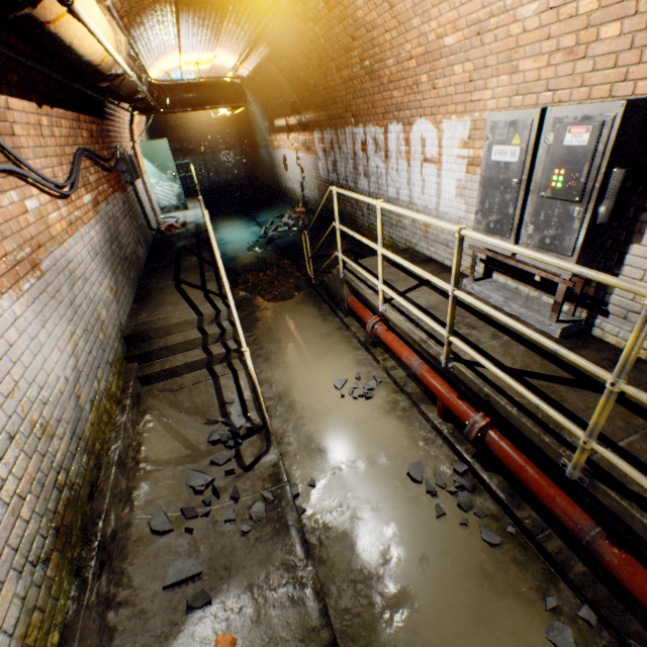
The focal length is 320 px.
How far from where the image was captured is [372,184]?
6.27 metres

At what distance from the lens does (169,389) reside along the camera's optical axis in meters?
3.92

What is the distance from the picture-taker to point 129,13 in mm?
4551

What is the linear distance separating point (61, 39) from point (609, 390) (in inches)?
140

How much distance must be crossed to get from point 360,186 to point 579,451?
6.08 meters

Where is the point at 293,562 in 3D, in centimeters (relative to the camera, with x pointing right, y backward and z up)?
(-23, -254, -187)

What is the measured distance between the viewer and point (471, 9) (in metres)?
3.02

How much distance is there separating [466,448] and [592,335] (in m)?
1.64

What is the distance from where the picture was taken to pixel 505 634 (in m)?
2.16

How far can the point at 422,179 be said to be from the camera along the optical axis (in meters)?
4.84

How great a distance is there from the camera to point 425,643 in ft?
7.10

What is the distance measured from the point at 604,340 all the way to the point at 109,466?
4620 mm

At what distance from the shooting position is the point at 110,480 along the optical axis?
2672 millimetres

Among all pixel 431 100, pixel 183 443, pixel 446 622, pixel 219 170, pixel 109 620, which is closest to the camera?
pixel 109 620

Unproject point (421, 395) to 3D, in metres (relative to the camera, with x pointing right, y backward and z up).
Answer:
(1.17, -3.87, -0.86)

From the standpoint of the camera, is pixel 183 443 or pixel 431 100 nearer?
pixel 183 443

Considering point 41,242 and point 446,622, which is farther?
point 41,242

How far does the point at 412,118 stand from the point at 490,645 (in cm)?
557

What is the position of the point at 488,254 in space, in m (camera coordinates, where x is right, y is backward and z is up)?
(1.87, -3.66, 0.78)

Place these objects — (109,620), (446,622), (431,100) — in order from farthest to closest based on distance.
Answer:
(431,100), (446,622), (109,620)

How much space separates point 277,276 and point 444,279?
404 centimetres

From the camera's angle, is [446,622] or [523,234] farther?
[523,234]

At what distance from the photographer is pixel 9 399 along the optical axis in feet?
6.45
